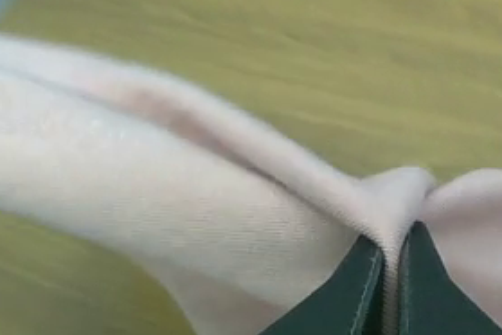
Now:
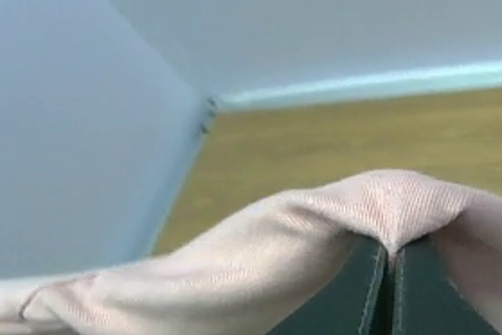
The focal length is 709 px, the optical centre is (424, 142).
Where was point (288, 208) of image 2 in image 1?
moved
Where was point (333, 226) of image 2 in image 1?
moved
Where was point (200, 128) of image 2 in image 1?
out of view
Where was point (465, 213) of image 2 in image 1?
moved
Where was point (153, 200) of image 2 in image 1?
out of view
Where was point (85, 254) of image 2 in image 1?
out of view
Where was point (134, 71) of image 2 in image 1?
out of view
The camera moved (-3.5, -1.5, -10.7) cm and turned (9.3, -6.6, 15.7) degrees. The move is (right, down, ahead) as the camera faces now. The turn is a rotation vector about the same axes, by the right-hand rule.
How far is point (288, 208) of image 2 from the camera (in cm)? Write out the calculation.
In image 1: it moved, so can't triangulate
Depth ≈ 14.3 cm
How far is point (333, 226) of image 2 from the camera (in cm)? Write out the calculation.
In image 1: it moved, so can't triangulate
Depth ≈ 13.9 cm
